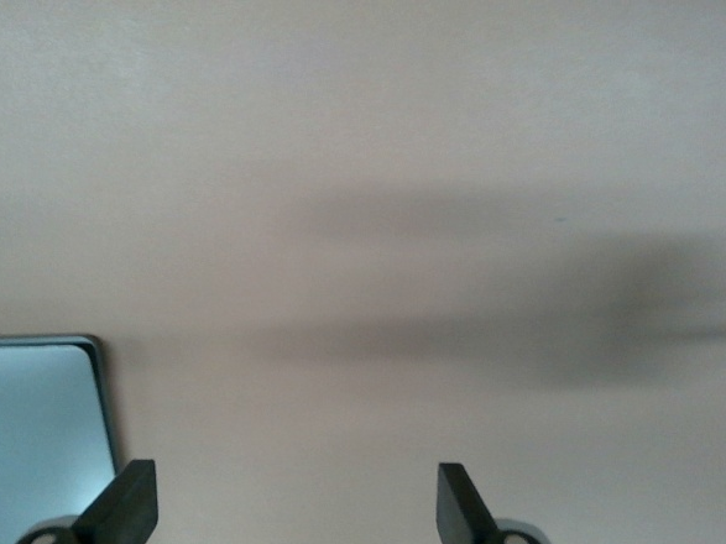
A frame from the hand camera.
the laptop @ (9, 433) z distance from camera (centimeters) = 34.6
the laptop @ (9, 433) side-to-side offset (centimeters) = 22.4 left
